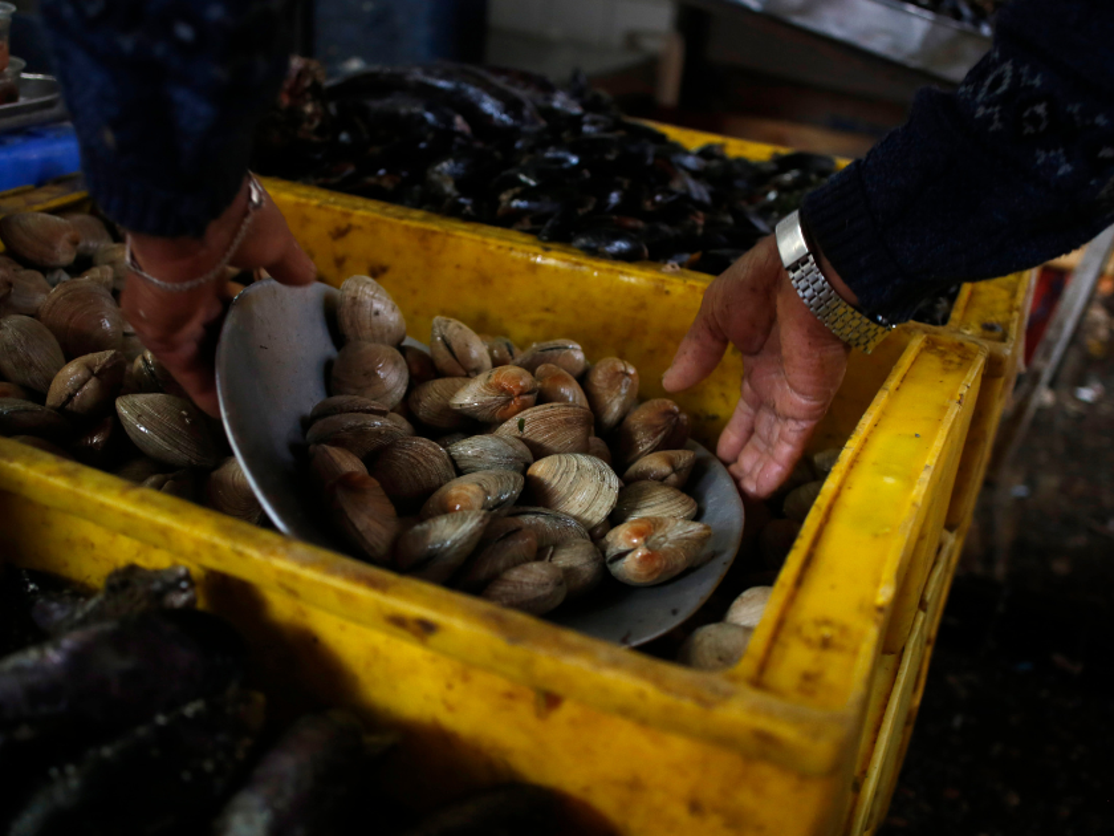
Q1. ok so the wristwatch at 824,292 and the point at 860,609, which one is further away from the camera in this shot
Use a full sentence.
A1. Depth comparison of the wristwatch at 824,292 and the point at 860,609: the farther is the wristwatch at 824,292.

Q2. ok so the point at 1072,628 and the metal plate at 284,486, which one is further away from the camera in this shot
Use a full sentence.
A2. Depth comparison of the point at 1072,628 and the metal plate at 284,486: the farther is the point at 1072,628.

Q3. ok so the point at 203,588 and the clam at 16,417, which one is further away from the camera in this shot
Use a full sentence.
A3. Depth comparison of the point at 203,588 and the clam at 16,417: the farther is the clam at 16,417.

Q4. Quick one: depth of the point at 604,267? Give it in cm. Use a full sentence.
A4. The distance between the camera and the point at 604,267 comes out to 79.0 centimeters.

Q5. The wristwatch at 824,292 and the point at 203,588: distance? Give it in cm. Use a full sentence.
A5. The wristwatch at 824,292 and the point at 203,588 are 35.9 centimeters apart.

